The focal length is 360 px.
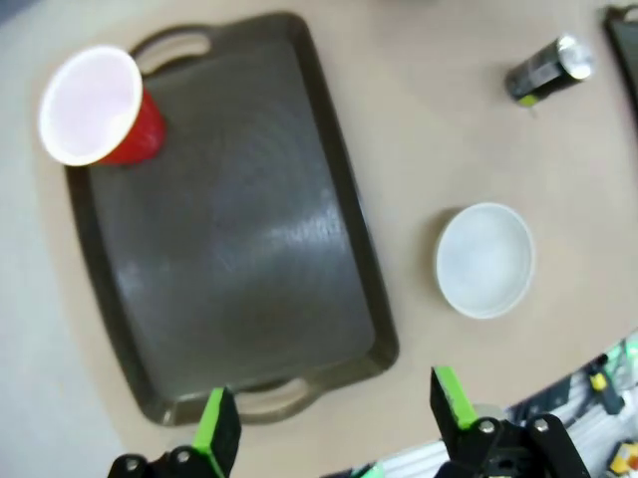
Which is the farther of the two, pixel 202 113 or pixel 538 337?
pixel 538 337

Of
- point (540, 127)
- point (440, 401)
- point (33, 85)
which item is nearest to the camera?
point (440, 401)

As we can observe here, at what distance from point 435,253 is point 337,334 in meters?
0.137

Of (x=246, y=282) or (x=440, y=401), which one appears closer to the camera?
(x=440, y=401)

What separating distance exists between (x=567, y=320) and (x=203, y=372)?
20.39 inches

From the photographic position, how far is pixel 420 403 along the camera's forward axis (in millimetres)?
407

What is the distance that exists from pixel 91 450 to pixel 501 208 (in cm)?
58.7

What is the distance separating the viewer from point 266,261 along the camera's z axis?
350mm

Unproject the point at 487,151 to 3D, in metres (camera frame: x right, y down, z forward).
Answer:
(0.219, -0.118, 0.401)

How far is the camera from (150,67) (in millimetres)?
320

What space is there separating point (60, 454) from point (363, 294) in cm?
44.3

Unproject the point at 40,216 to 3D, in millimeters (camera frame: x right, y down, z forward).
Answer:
(-290, -32, 311)

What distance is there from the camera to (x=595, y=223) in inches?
17.77

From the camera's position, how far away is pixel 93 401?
1.103ft

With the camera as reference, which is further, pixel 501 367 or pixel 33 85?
pixel 501 367

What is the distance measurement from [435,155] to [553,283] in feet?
0.874

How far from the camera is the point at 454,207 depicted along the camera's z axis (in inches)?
15.58

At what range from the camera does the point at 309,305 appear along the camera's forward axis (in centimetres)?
36.4

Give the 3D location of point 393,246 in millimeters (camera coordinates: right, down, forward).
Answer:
(89, 0, 384)

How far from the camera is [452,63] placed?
382 mm

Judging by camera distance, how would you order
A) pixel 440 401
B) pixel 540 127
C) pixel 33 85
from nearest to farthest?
pixel 440 401 < pixel 33 85 < pixel 540 127

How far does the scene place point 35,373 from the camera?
32.0 centimetres

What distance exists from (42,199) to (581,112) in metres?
0.741
